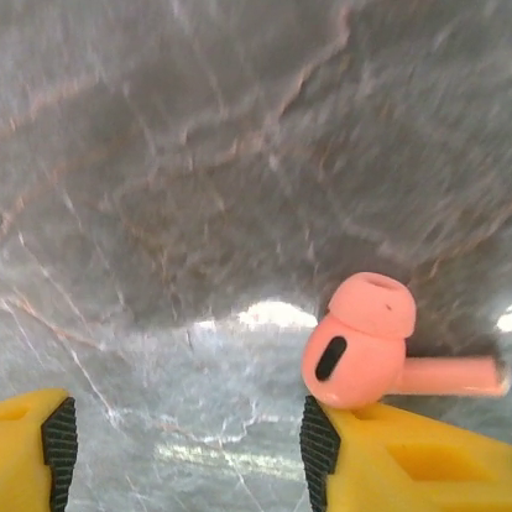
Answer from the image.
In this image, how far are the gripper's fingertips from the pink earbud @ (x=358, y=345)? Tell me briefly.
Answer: Something like 3.5cm.
